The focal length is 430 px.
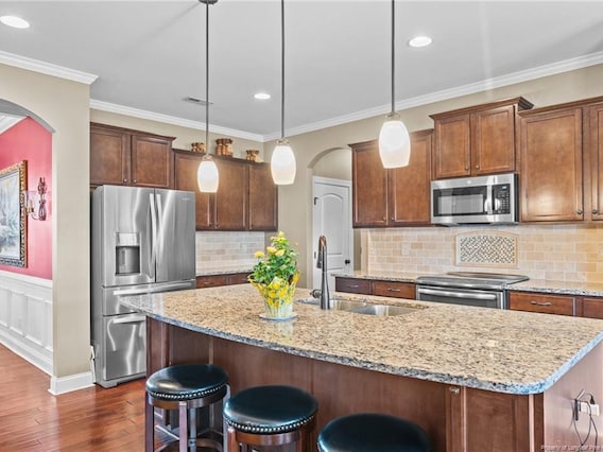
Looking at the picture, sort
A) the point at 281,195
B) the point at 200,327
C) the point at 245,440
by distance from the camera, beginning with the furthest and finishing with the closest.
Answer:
the point at 281,195 → the point at 200,327 → the point at 245,440

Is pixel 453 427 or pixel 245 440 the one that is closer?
pixel 453 427

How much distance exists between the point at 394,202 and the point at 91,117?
3.28 meters

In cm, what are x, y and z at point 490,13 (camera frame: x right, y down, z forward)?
(122, -137, 275)

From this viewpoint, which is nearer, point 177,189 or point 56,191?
point 56,191

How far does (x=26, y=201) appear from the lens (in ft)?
15.3

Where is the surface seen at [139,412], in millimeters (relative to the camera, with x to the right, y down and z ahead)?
(-1224, 1412, 3319)

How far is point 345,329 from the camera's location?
188cm

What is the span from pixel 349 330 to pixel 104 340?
2908 millimetres

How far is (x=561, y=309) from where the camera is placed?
10.1 ft

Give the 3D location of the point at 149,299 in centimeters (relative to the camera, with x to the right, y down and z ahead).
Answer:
(-96, 47, 276)

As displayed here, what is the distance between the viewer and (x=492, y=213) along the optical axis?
3.67 metres

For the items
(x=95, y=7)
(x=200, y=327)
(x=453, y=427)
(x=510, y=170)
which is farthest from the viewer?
(x=510, y=170)

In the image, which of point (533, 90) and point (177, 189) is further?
point (177, 189)

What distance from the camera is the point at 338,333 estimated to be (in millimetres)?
1800

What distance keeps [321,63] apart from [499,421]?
3014 mm

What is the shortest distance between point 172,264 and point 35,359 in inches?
70.2

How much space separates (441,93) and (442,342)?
3.25 meters

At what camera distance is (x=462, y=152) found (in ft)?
12.7

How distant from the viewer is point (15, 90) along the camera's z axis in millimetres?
3523

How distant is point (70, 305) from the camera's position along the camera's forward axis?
149 inches

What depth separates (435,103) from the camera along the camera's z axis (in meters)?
4.34

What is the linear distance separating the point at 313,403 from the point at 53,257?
2.92 metres
